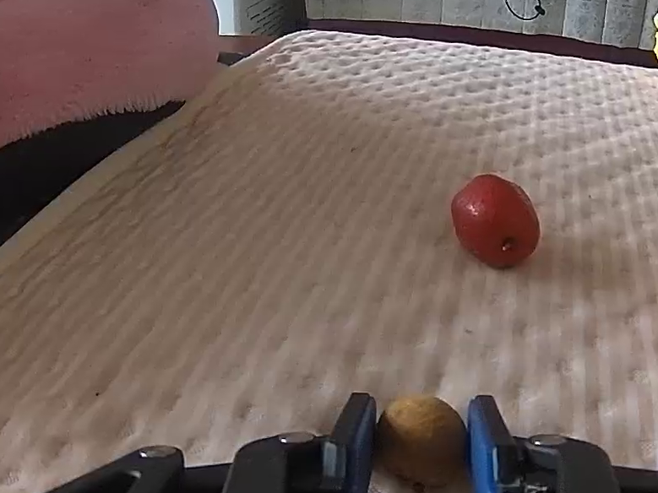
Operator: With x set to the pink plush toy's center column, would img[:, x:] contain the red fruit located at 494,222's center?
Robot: yes
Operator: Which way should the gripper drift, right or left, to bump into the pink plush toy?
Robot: left
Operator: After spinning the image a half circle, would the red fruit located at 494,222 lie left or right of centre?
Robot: left
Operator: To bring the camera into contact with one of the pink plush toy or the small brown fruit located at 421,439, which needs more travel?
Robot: the pink plush toy
